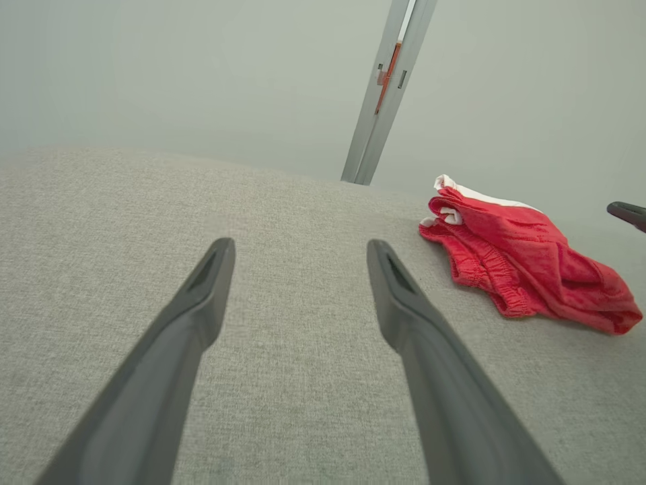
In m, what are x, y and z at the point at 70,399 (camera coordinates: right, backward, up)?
(-0.133, -0.160, -0.084)

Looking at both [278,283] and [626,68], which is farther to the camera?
[626,68]

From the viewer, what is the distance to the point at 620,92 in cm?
73.9

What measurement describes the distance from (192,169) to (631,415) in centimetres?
46.9

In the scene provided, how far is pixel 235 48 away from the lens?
0.613 m

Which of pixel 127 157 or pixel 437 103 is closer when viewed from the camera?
pixel 127 157

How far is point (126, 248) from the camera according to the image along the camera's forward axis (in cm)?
24.9

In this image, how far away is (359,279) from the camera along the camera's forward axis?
28.7 centimetres

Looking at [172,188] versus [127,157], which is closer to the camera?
[172,188]

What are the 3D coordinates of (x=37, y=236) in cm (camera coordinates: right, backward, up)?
(-23.0, -23.8, 0.5)

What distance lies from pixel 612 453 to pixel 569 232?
0.380 metres

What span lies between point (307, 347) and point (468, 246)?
0.609ft

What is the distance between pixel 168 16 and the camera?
56.8 centimetres

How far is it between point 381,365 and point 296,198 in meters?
0.219

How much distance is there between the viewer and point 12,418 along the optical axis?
0.146 meters

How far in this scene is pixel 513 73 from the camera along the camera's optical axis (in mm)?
695

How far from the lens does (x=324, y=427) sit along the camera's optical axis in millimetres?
186
